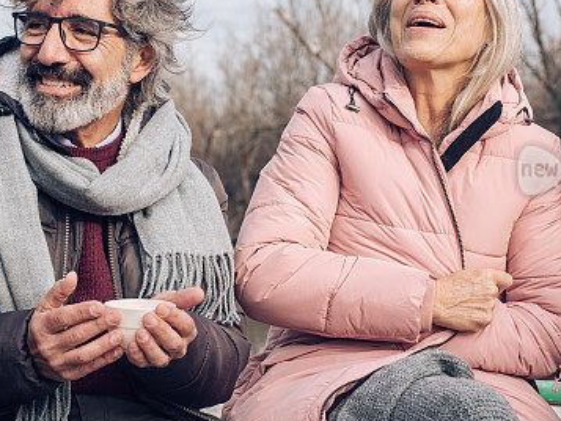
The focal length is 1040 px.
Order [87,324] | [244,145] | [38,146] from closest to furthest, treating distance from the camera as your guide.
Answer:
[87,324]
[38,146]
[244,145]

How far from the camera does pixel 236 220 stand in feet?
65.6

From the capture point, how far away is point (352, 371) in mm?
2904

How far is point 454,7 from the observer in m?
3.39

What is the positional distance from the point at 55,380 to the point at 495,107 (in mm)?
1651

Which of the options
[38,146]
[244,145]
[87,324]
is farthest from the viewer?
[244,145]

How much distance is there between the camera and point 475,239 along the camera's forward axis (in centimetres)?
325

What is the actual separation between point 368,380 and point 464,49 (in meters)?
1.20

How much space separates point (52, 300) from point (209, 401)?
2.07ft

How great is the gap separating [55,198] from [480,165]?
1.33 metres

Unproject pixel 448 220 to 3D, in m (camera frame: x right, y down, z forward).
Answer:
(0.52, 0.03, 3.24)

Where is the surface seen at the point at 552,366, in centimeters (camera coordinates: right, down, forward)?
(79, 46, 310)

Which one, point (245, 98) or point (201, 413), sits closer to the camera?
point (201, 413)

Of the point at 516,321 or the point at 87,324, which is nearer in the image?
the point at 87,324

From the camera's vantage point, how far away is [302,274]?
304cm

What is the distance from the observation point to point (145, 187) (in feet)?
9.70

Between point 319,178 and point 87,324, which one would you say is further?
point 319,178

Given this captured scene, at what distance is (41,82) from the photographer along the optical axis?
299cm

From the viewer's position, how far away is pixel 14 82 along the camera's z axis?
9.92ft

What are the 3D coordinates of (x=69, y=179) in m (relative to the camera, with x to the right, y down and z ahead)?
(-0.58, -0.08, 2.82)

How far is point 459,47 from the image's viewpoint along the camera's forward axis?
3374 mm

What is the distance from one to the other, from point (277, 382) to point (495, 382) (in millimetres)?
632

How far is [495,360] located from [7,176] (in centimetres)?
150
